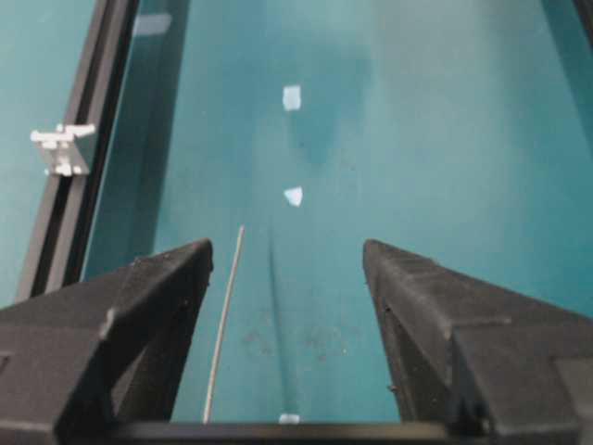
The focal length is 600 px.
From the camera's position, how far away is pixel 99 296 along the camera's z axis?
0.09 metres

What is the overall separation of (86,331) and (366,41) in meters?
0.35

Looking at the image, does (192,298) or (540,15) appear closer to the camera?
(192,298)

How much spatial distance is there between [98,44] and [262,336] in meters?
0.19

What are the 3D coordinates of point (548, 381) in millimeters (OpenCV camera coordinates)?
(30, 18, 71)

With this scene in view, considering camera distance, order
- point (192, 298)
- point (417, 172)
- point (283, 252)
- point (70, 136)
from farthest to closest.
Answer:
point (417, 172) > point (283, 252) > point (70, 136) > point (192, 298)

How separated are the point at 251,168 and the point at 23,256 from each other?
0.13m

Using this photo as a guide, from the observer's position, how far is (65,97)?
0.36 m

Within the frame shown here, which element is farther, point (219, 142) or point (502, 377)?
point (219, 142)

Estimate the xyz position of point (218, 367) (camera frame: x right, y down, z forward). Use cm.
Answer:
(-3.5, 6.4, 28.2)

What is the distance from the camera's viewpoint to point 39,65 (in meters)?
0.38

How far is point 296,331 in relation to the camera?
0.955 ft

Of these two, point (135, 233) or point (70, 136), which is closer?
point (70, 136)

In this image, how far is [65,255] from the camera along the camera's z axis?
27.0 cm

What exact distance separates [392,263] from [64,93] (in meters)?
0.31

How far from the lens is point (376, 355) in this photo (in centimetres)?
28.5

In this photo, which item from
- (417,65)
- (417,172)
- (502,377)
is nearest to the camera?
(502,377)

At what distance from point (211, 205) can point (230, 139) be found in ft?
0.15

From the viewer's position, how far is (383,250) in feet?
0.43

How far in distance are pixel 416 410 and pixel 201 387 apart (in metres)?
0.17

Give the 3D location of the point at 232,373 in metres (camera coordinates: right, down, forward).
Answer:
(-0.028, 0.066, 0.280)

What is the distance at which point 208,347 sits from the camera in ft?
0.94

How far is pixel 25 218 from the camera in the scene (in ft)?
1.05
